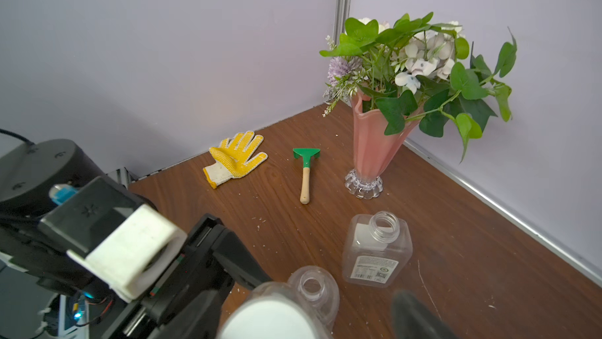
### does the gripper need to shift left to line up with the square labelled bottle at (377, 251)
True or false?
False.

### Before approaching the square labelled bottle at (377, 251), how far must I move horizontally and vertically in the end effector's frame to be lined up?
11.5 cm right; 14.6 cm down.

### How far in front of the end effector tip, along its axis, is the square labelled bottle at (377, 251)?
18.2 cm.

